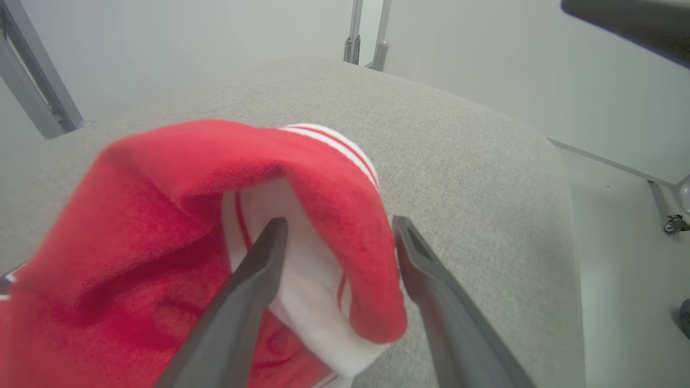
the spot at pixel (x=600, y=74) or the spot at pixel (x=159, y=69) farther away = the spot at pixel (x=600, y=74)
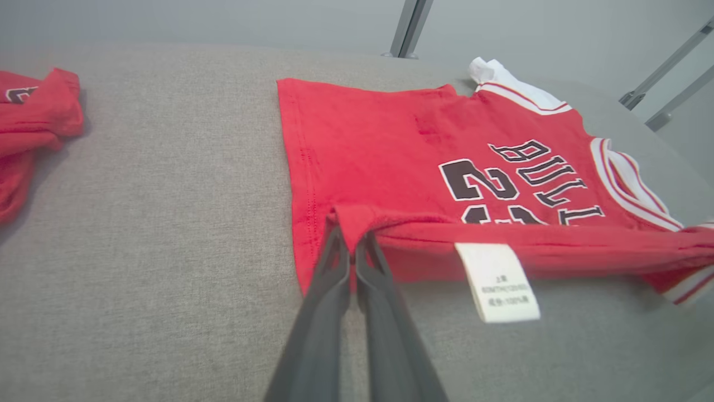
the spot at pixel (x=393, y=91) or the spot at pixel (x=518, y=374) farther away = the spot at pixel (x=393, y=91)
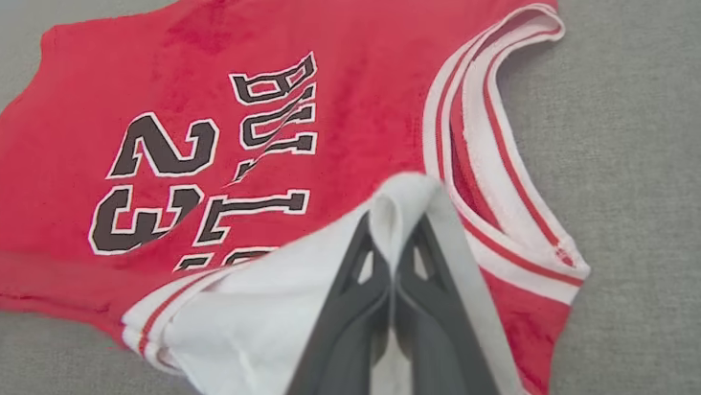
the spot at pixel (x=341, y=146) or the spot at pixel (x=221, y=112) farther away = the spot at pixel (x=221, y=112)
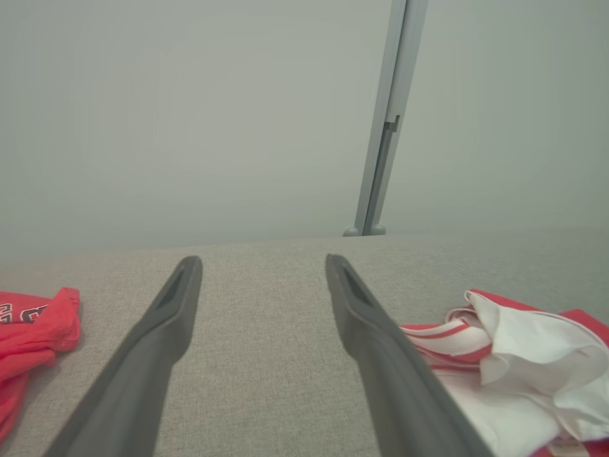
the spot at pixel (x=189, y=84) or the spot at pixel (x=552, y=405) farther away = the spot at pixel (x=189, y=84)
